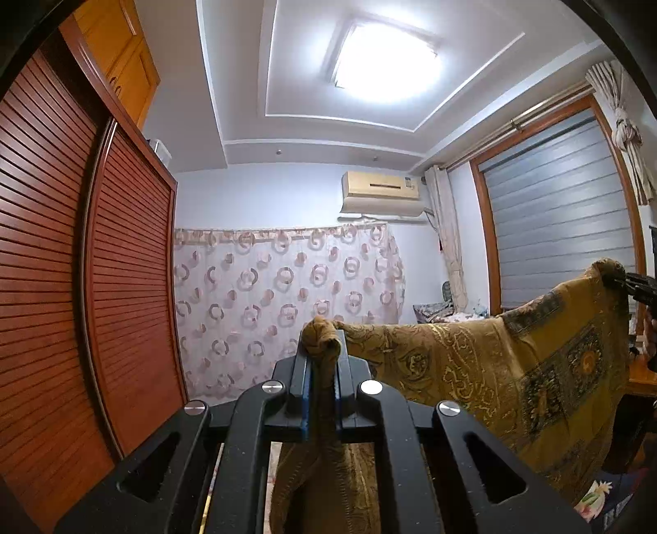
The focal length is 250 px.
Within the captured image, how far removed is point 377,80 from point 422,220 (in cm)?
168.4

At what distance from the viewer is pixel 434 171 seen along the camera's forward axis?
231.7cm

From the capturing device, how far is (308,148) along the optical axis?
207.9 cm

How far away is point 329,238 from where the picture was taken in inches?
91.56

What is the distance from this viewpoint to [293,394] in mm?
73

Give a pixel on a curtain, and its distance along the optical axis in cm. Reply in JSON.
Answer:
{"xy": [283, 296], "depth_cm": 220.6}

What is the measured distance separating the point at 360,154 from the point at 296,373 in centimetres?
249.3

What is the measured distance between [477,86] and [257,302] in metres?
2.460

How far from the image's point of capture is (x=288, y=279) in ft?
7.293

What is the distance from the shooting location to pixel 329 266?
7.598ft

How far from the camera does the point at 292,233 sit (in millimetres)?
2243

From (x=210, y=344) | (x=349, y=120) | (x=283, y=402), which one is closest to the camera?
(x=283, y=402)

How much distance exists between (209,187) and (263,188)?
52.2 centimetres

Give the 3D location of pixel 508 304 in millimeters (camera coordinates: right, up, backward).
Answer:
(1647, -250, -1800)

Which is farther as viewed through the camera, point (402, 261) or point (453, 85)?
point (402, 261)

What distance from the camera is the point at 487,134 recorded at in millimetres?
1570

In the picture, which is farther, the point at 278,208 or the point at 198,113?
the point at 278,208

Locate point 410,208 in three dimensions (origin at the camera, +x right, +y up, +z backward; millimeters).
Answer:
(894, 692, -2420)

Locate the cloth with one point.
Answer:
(472, 362)

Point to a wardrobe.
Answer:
[82, 255]
